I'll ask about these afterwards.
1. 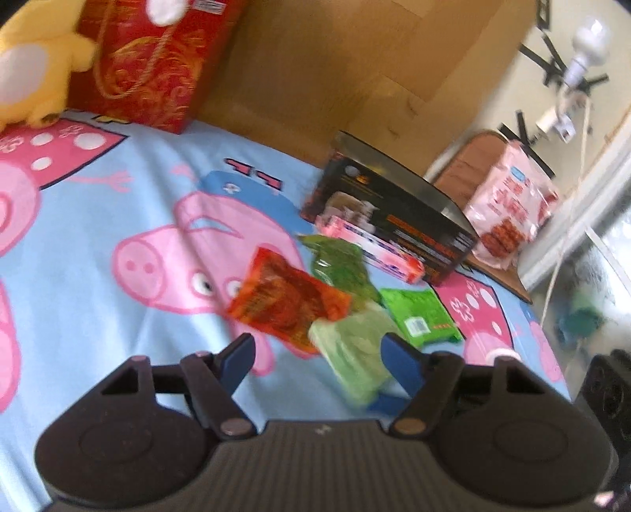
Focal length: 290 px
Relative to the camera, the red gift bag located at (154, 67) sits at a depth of 0.24 m.
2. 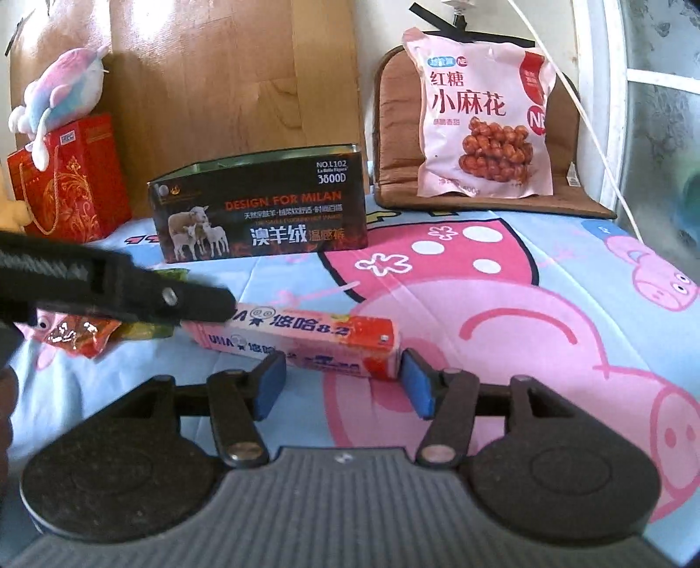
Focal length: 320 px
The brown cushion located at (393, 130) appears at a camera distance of 0.44 m.
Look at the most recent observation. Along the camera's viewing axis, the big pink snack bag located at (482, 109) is 0.33 m out.
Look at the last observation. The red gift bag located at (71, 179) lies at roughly 0.35 m from the camera.
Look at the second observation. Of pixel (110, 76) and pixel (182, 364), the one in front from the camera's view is pixel (182, 364).
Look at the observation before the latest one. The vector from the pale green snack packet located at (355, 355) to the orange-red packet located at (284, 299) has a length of 0.06 m.
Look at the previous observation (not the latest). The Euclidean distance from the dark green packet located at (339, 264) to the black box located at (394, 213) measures 0.09 m.
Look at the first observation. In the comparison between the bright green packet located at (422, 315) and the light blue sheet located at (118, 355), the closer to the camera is the light blue sheet.
